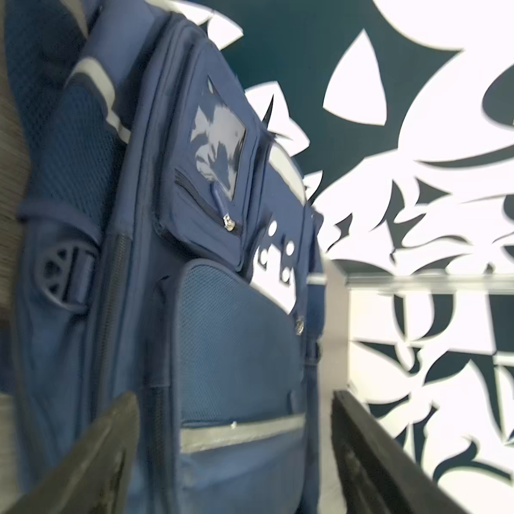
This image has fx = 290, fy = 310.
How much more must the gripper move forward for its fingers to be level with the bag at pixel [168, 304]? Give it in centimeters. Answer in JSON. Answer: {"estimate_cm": 7.6}
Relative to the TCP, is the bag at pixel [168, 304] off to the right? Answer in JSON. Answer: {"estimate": false}
